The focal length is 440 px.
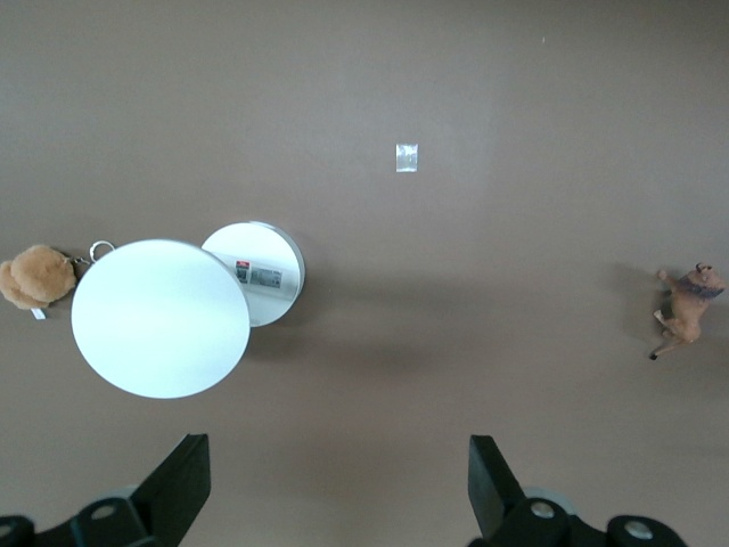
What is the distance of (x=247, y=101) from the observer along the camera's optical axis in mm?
486

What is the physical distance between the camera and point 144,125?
490 millimetres

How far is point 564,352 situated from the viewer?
544mm

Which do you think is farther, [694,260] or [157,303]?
[694,260]

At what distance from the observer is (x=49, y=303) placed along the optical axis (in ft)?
1.73

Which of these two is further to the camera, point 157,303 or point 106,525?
point 157,303

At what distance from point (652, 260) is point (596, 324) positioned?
0.10 m

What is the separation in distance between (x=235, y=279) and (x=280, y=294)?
18.7 cm

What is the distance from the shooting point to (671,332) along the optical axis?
0.51 metres

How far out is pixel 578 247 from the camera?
0.52 meters

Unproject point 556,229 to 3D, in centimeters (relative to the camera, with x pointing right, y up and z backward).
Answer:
(22.1, 5.7, -51.6)

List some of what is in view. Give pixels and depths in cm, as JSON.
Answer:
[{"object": "white round-based stand", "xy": [161, 316], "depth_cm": 30.6}]

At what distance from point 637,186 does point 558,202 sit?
0.09 m

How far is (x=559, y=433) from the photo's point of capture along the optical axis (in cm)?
56.4

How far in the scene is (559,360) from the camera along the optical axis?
546 millimetres

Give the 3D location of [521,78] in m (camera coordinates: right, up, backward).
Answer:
(0.169, 0.221, -0.484)

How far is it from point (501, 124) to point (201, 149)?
1.113 ft

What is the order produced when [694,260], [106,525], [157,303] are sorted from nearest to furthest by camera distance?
[106,525], [157,303], [694,260]
